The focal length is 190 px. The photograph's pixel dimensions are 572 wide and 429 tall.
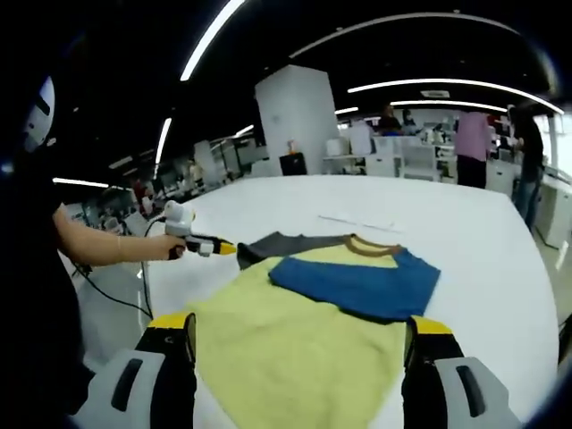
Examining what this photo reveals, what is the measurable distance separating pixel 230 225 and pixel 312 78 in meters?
3.409

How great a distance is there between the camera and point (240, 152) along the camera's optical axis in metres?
4.816

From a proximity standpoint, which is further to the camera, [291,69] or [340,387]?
[291,69]

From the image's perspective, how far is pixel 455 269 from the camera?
270mm

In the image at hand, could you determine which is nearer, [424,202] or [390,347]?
[390,347]

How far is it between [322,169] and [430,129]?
13.403ft

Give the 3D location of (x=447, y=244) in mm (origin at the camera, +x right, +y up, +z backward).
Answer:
(352, -33, -342)

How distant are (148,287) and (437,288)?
27.71 inches

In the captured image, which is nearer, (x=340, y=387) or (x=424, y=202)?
(x=340, y=387)

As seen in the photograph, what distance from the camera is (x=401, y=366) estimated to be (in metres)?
0.155

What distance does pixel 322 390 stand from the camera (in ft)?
0.523

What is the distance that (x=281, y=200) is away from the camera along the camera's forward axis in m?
0.914

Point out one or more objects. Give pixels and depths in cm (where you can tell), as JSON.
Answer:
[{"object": "blue sleeve", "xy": [357, 282], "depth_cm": 31.2}, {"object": "white pillar", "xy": [294, 116], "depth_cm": 268.7}, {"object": "grey sleeve", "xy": [277, 242], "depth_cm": 51.5}, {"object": "cable", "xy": [113, 299]}]

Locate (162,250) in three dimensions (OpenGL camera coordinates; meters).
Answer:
(-0.293, -0.044, -0.335)

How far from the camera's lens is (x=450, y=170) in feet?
5.325

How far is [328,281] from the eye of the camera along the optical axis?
0.335 m

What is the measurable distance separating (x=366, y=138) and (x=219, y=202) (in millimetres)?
2042

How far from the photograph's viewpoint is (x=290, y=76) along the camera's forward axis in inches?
93.75
